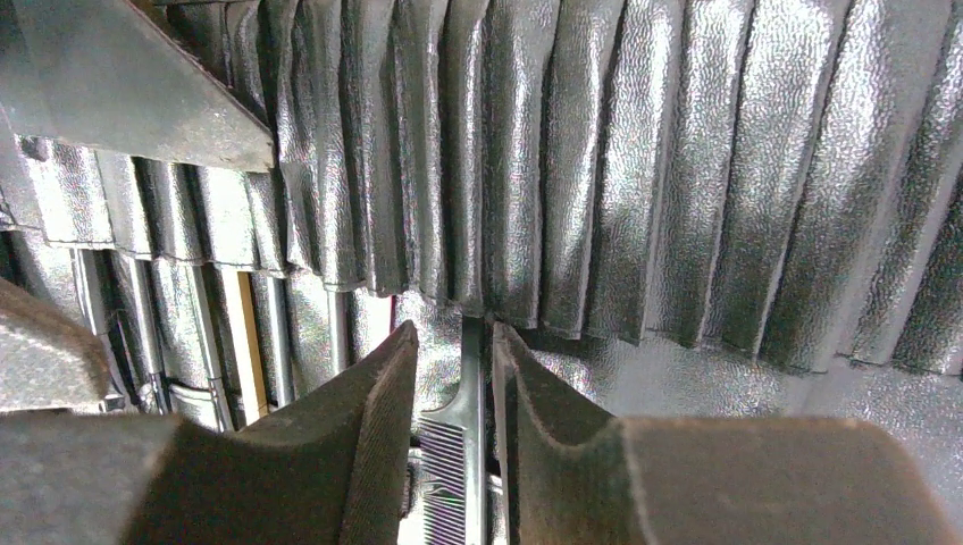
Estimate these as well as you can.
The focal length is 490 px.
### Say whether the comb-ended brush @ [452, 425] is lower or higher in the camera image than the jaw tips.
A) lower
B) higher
A) lower

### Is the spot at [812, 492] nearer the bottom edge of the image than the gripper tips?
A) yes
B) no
A) yes

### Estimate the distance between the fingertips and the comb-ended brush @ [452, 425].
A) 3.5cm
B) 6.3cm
A) 3.5cm

